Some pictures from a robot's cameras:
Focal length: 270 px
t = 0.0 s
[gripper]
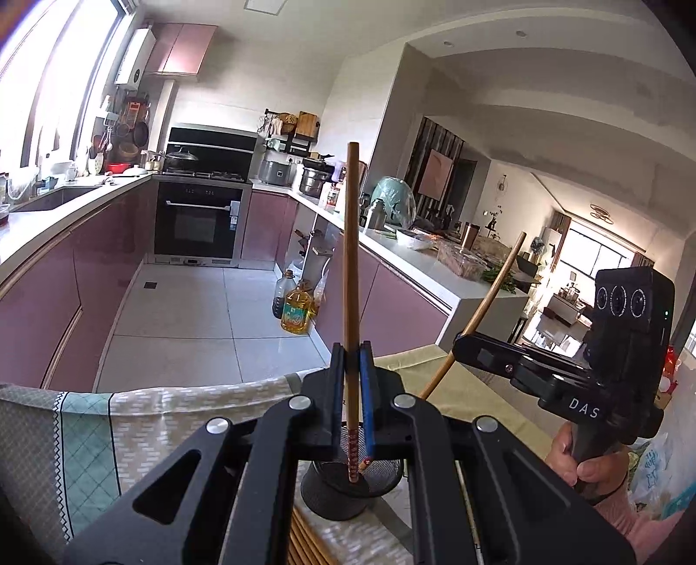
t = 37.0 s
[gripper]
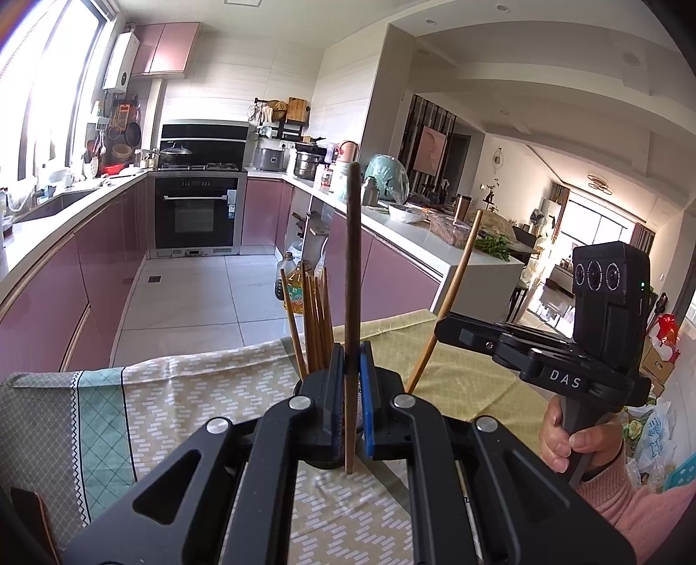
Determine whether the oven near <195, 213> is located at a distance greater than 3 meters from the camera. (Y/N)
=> N
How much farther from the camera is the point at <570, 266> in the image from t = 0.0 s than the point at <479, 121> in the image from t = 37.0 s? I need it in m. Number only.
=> 1.43
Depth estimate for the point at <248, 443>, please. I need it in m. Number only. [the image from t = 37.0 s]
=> 0.06
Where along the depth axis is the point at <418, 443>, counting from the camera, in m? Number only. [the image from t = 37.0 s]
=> 0.06
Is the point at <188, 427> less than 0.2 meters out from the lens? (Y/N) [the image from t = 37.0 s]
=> N
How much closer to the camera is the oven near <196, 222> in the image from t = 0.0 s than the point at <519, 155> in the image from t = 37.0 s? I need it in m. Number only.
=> 2.24
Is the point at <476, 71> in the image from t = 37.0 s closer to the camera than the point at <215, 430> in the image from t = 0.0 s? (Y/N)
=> N
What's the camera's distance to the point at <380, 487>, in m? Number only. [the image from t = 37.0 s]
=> 0.25
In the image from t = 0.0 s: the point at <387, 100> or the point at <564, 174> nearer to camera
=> point at <387, 100>
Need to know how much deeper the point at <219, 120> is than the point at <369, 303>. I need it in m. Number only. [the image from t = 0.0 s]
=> 0.88
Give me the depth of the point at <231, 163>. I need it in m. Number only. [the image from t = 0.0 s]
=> 2.18
